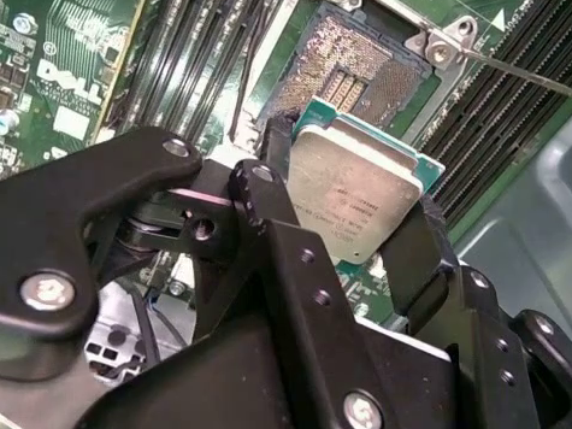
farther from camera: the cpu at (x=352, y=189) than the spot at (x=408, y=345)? yes
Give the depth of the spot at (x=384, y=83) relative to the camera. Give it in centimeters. 19.0 centimeters
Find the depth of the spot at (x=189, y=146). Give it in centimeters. 11.2 centimeters
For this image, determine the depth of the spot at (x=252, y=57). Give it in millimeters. 188 millimeters
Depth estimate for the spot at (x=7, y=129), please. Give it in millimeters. 204 millimeters
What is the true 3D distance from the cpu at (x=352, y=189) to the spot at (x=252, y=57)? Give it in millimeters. 77 millimeters
